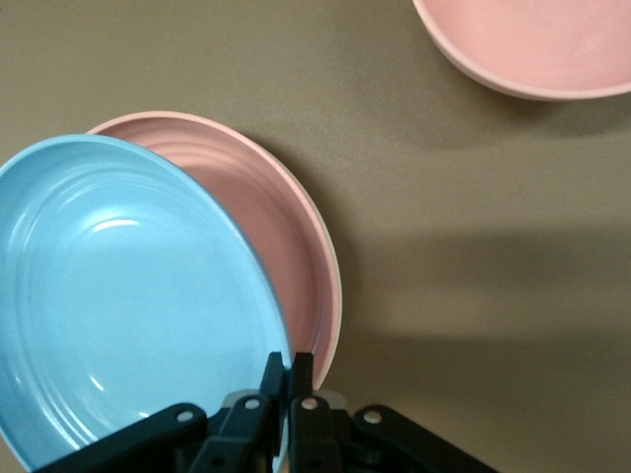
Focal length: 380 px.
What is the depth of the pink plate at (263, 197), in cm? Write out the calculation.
Actual size: about 14.8 cm
Edges: (153, 111), (341, 322)
Size in the image = sqrt((341 - 153)^2 + (322 - 111)^2) = 283 px
Distance from the camera = focal length * actual size / size in the image = 380 * 14.8 / 283 = 19.9 cm
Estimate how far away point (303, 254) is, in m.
0.213
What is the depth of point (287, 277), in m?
0.220
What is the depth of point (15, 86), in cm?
26.7
